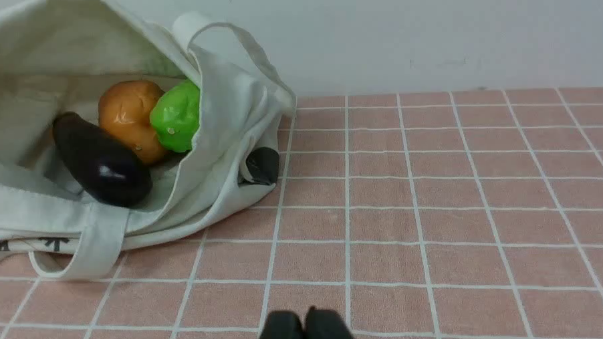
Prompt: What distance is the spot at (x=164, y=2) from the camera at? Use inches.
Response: ~21.5 inches.

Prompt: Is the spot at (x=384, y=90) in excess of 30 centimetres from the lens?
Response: Yes.

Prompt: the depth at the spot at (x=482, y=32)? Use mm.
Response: ~554 millimetres.

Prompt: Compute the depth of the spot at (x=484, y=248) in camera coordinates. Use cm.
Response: ~38.6 centimetres.

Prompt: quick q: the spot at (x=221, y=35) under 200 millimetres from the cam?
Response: No.

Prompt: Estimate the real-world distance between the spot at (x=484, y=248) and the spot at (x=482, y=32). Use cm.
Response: ~24.5 centimetres.

